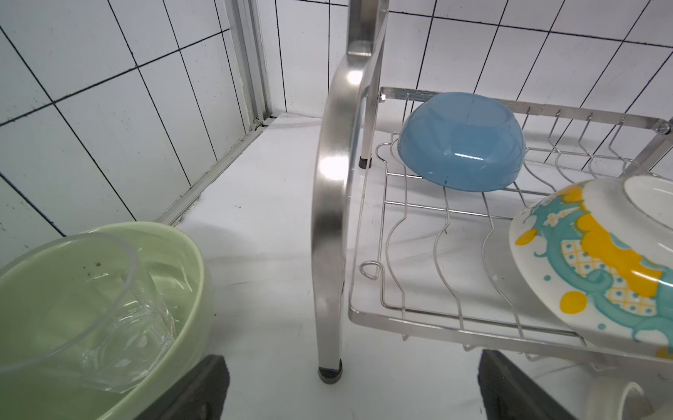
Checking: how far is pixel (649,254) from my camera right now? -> about 0.116 meters
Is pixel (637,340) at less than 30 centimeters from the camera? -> yes
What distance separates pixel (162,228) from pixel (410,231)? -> about 0.184 meters
